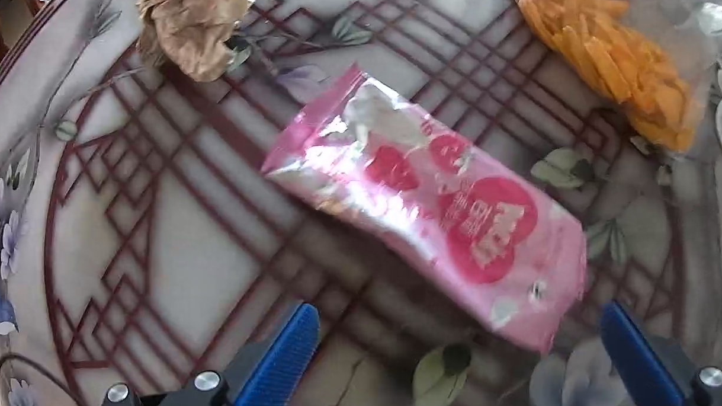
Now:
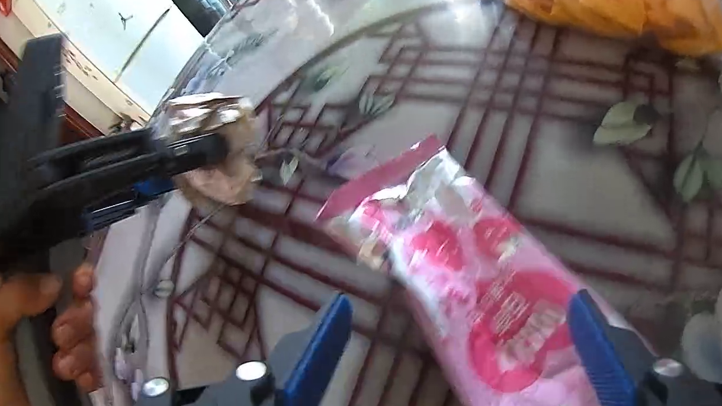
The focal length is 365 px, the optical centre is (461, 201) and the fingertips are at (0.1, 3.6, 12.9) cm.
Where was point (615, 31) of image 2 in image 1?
[599, 87]
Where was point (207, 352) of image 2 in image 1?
[91, 218]
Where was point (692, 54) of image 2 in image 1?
[649, 138]
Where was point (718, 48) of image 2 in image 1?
[673, 146]
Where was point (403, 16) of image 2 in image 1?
out of view
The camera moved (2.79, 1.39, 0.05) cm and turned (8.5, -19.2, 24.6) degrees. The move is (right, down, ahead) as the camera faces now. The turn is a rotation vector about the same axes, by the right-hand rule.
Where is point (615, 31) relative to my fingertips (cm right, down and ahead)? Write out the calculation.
Same point in image 1: (599, 87)
Lens distortion: too large to triangulate
Depth by eye ≈ 19.3 cm
Right of the camera ≈ 9.5 cm
Down from the camera ≈ -10.4 cm
Offset = (right, down, depth) − fingertips = (9.5, -10.4, 19.3) − (0.1, 3.6, 12.9) = (9.4, -14.0, 6.4) cm
Would closing now pinch that exact spot? no
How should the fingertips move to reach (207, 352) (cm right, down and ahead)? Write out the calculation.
Same point in image 1: (91, 218)
Lens distortion: too large to triangulate
Depth by eye ≈ 17.8 cm
Right of the camera ≈ -16.4 cm
Down from the camera ≈ 9.8 cm
Offset = (right, down, depth) − fingertips = (-16.4, 9.8, 17.8) − (0.1, 3.6, 12.9) = (-16.5, 6.2, 4.9) cm
Would closing now pinch that exact spot? no
